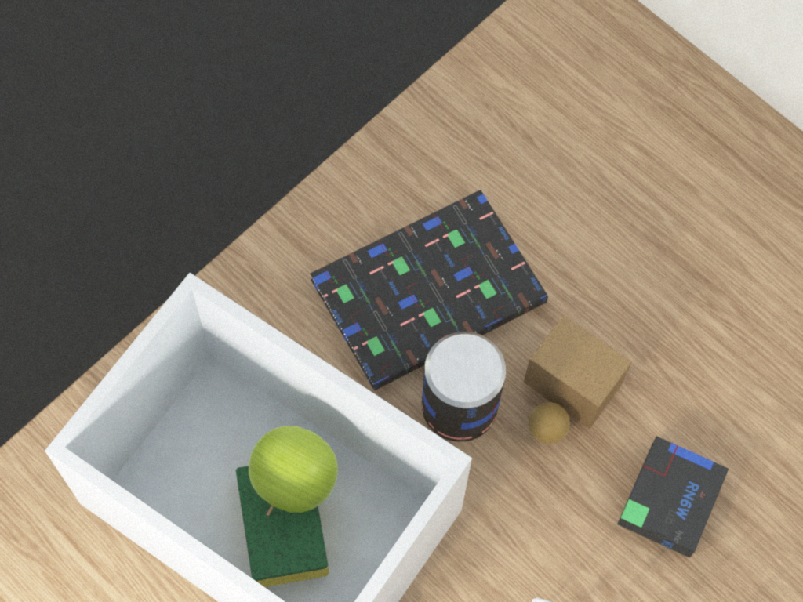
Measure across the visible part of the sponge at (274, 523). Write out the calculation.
Actual size: about 6.9 cm
Edges: (245, 528), (319, 516)
Size in the image = sqrt((319 - 245)^2 + (528 - 516)^2) = 75 px
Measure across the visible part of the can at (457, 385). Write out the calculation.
Actual size: about 7.1 cm
Edges: (423, 381), (501, 392)
Size in the image = sqrt((501 - 423)^2 + (392 - 381)^2) = 79 px
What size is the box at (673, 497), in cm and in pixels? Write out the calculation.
Actual size: about 9.3 cm
Edges: (654, 541), (693, 452)
Size in the image = sqrt((693 - 654)^2 + (541 - 452)^2) = 97 px
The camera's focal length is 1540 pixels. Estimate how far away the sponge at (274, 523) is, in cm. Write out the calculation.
Distance = focal length * actual size / size in the image = 1540 * 6.9 / 75 = 141.7 cm
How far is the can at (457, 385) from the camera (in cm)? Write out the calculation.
Distance = focal length * actual size / size in the image = 1540 * 7.1 / 79 = 138.4 cm
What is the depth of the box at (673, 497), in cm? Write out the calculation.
Distance = focal length * actual size / size in the image = 1540 * 9.3 / 97 = 147.6 cm
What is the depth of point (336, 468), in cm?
137.8
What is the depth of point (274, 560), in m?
1.40
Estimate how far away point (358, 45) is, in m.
2.40
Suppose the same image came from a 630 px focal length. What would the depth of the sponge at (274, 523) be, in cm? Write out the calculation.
Distance = focal length * actual size / size in the image = 630 * 6.9 / 75 = 58.0 cm
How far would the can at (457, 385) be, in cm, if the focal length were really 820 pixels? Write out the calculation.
Distance = focal length * actual size / size in the image = 820 * 7.1 / 79 = 73.7 cm
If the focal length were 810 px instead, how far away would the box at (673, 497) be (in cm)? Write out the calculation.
Distance = focal length * actual size / size in the image = 810 * 9.3 / 97 = 77.7 cm
